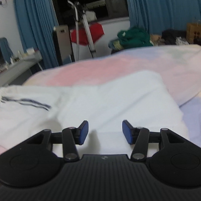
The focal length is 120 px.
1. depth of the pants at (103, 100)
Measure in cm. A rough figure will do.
Close to 29 cm.
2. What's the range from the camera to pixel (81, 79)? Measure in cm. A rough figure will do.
Roughly 45 cm from the viewpoint.
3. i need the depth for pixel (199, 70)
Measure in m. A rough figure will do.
Somewhere near 0.32 m.
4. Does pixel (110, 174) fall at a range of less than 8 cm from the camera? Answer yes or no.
yes
